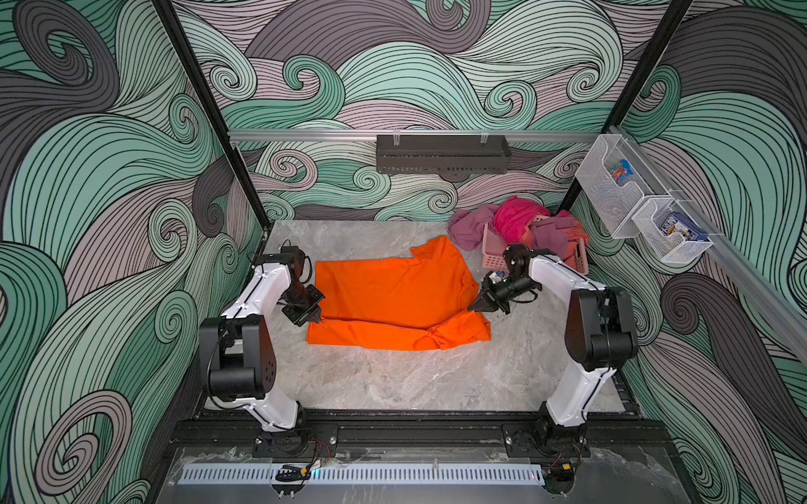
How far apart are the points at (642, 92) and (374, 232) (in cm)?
92.7
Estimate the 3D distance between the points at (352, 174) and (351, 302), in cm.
46.0
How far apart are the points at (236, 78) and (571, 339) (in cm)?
103.8
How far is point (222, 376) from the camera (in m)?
0.459
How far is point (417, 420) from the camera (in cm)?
79.5
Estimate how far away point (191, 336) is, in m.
0.833
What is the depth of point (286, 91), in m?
0.872
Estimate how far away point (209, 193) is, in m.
0.918
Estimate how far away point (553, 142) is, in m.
1.014
